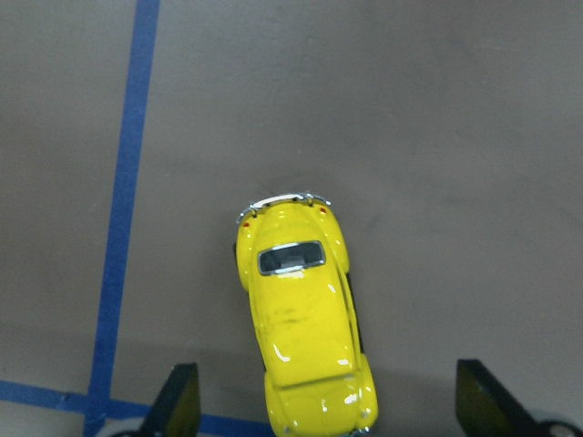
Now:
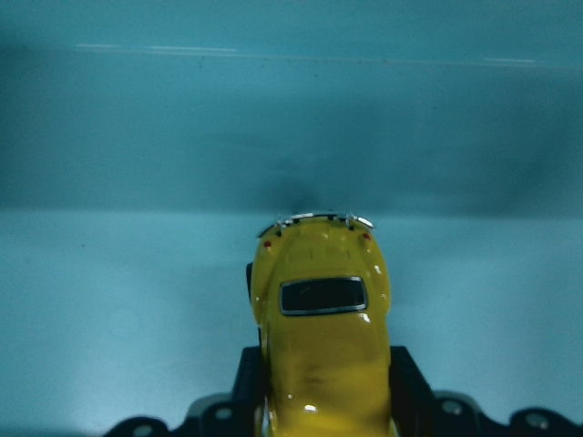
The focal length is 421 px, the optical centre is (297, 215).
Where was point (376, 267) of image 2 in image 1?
moved
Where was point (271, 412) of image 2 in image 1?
moved
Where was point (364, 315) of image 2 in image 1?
moved
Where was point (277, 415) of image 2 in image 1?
moved
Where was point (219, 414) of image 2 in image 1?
on the gripper
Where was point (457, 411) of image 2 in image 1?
on the gripper
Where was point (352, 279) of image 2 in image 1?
moved
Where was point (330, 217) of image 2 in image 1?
moved
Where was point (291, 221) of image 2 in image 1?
moved
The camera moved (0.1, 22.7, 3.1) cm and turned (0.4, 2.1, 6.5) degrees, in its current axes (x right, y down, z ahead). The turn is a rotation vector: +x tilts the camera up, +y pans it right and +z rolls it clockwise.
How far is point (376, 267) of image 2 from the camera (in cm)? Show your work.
Match in image 1: it moved, so can't triangulate
Estimated depth: about 14.7 cm
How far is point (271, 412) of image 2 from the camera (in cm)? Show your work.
Match in image 1: it moved, so can't triangulate
Estimated depth: about 13.3 cm
